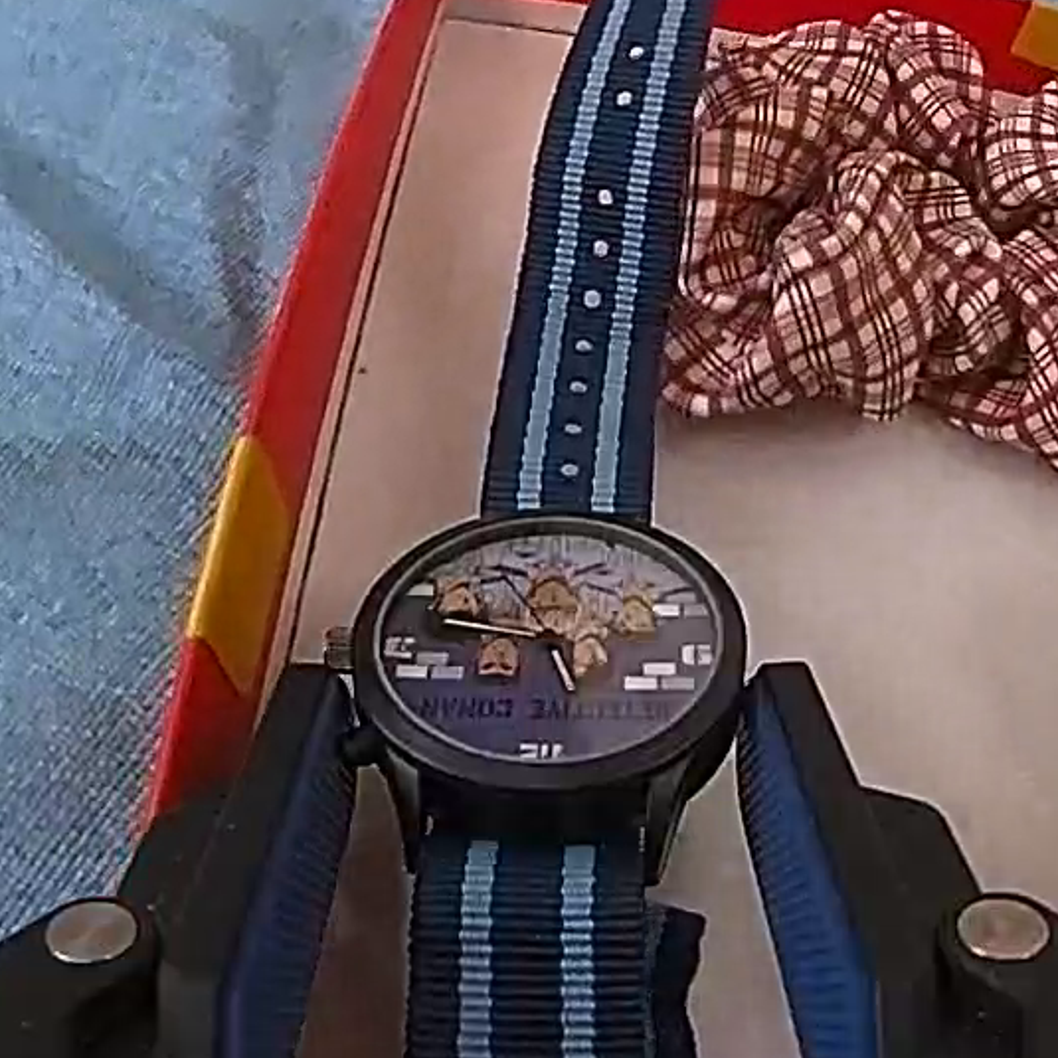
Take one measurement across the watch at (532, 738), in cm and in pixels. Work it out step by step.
Physical size ≈ 3.5 cm
Edge pixels: (358, 738), (728, 738)
Apparent size = 728 - 358 = 370 px
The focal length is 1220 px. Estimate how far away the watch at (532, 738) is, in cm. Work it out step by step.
Depth = focal length · physical size / apparent size = 1220 · 3.5 / 370 = 11.5 cm
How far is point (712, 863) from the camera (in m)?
0.132
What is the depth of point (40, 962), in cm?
7.3
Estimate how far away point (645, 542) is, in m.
0.128
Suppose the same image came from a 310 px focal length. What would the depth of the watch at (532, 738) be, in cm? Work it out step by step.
Depth = focal length · physical size / apparent size = 310 · 3.5 / 370 = 2.9 cm
